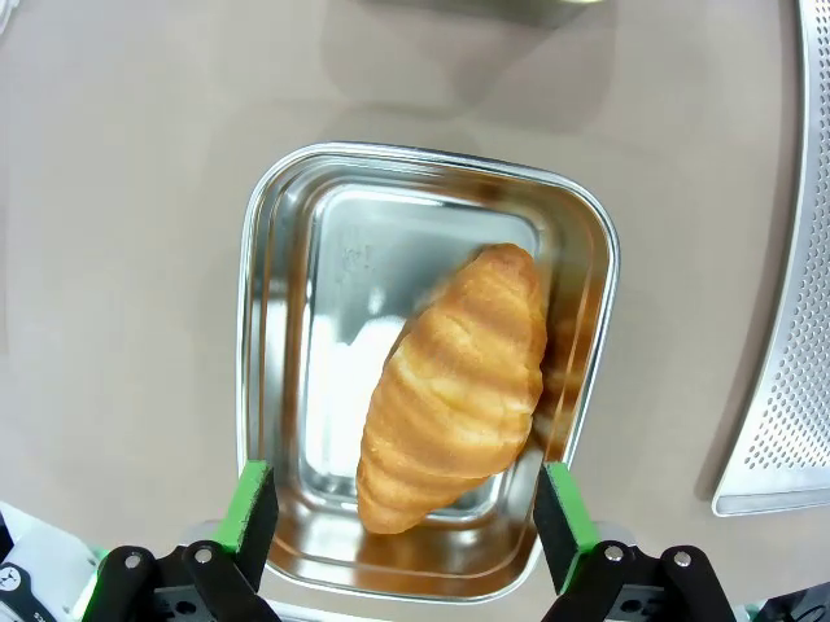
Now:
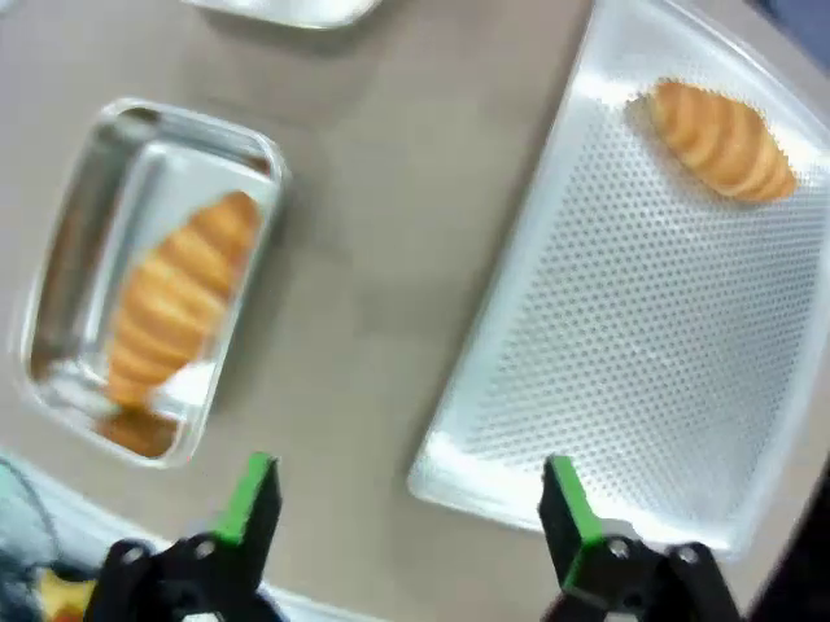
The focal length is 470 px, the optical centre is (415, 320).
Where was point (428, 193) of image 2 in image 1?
[713, 202]
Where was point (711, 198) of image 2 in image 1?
out of view
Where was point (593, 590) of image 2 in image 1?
on the gripper
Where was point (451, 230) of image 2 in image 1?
[738, 241]
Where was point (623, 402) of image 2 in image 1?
out of view
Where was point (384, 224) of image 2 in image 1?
[675, 248]
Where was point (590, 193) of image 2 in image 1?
out of view
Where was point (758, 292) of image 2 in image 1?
out of view
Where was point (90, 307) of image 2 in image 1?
[303, 425]
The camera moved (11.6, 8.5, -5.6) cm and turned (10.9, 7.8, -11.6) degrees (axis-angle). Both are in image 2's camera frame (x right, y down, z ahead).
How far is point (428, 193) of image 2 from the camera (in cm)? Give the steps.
Same point in image 1: (713, 202)
Lens distortion: too large to triangulate
Depth: about 27.4 cm
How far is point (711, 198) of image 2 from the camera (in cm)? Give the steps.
Same point in image 1: out of view, so can't triangulate
Depth: about 28.7 cm
